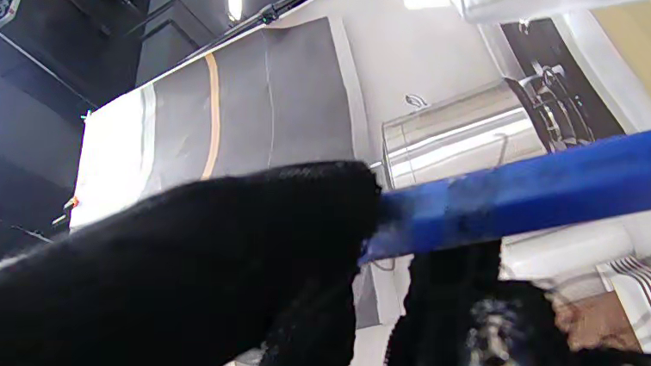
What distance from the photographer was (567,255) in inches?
22.08

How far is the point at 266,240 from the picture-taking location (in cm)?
7.3

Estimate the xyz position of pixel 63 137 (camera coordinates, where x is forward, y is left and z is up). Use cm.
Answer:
(424.1, 212.3, 35.6)

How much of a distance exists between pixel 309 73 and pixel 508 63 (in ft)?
1.204

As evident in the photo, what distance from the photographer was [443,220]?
98 mm

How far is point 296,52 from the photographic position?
37.68 inches

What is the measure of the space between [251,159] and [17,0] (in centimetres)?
387.6

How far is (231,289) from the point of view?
0.067 m

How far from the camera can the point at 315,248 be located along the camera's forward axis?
7.8 cm

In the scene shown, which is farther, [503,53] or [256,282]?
[503,53]

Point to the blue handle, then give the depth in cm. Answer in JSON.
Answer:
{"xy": [608, 180], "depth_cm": 8.0}

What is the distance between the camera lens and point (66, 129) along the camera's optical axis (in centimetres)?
424.0

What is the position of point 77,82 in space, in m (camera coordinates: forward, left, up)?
(4.154, 1.948, 0.786)

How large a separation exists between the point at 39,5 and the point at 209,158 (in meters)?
3.769

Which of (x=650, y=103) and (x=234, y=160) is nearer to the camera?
(x=650, y=103)

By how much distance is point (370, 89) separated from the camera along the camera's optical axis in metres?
0.844

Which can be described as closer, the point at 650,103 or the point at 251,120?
the point at 650,103

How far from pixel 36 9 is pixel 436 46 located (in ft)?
13.159
